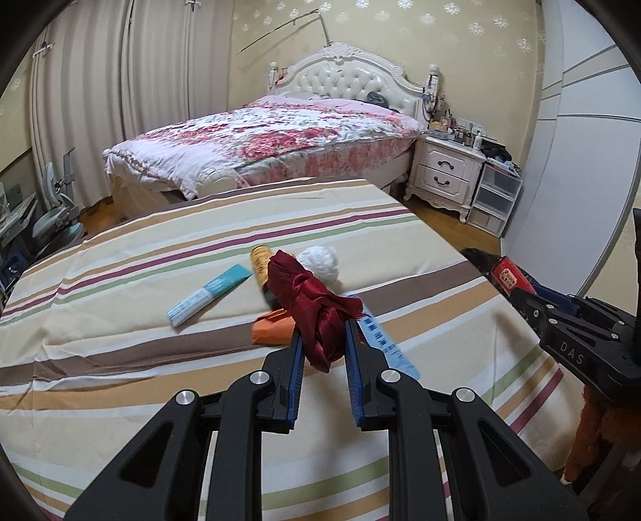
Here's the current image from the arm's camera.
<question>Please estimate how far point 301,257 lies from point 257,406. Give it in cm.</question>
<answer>approx. 16.0 cm</answer>
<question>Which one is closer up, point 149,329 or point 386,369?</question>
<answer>point 386,369</answer>
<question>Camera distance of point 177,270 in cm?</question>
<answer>approx. 23.4 cm</answer>
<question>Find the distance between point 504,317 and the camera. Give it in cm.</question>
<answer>approx. 20.4 cm</answer>
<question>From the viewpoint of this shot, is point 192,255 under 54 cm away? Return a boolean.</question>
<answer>true</answer>
